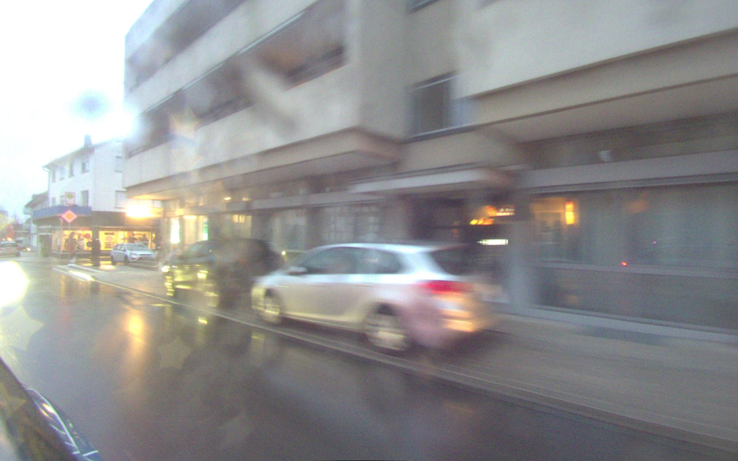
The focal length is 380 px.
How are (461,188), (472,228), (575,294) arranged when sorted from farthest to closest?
(472,228) → (461,188) → (575,294)

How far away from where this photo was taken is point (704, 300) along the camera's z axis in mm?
5455

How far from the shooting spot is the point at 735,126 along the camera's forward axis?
5.42 m

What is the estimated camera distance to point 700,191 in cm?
556

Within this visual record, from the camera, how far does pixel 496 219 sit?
323 inches

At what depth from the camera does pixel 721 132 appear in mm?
5520

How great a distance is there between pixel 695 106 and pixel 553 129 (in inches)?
70.9

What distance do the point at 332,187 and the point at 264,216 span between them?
3.54 metres

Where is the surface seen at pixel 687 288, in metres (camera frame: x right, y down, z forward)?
(4.74, 0.84, 5.60)

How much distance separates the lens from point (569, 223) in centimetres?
670

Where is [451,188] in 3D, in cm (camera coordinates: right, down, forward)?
(181, -81, 789)

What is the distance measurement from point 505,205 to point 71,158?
43.7 meters

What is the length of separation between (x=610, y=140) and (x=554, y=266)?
2228mm

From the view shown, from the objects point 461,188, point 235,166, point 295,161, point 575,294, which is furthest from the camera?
point 235,166

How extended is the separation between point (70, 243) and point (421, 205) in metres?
38.2

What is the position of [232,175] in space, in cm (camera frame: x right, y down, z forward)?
(-387, -155, 1137)

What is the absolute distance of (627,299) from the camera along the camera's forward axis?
6.01 meters

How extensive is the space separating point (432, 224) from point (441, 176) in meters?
2.98

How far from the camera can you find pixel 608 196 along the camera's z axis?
20.3 ft

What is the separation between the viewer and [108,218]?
35.4m

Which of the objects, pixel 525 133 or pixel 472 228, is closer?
pixel 525 133

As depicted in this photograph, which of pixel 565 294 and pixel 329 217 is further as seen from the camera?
pixel 329 217
